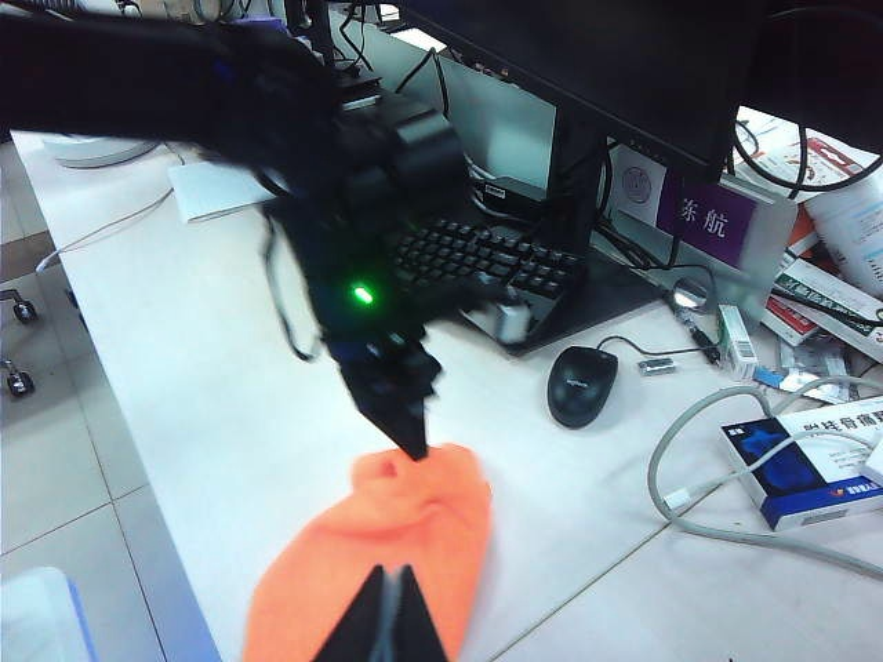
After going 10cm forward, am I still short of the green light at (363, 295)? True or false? True.
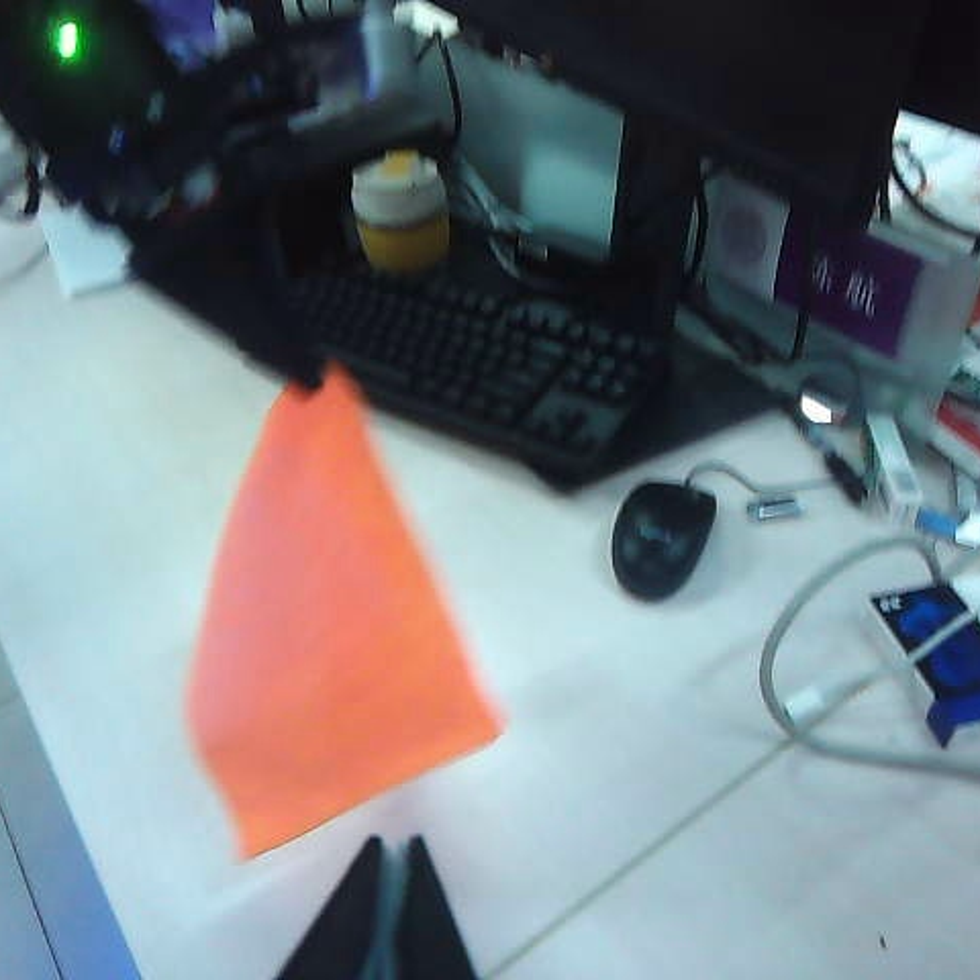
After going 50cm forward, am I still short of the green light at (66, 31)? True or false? False.
